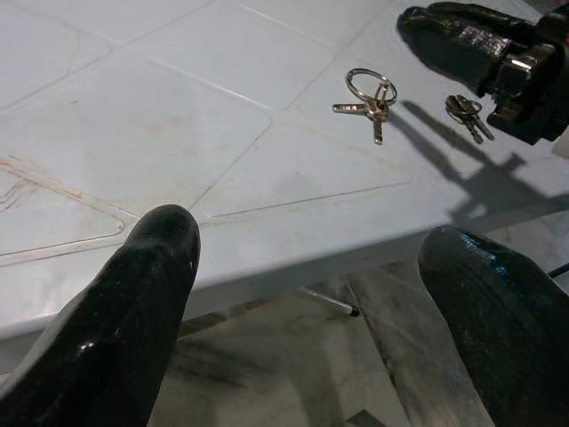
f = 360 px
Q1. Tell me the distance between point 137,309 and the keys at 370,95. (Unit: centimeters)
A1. 24.8 centimeters

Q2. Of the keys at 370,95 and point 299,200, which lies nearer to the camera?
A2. point 299,200

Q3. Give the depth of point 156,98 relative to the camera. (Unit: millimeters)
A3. 214 millimeters

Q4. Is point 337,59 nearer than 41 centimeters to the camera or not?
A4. yes

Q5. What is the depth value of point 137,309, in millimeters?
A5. 64 millimeters

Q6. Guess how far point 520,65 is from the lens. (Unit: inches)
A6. 6.1 inches

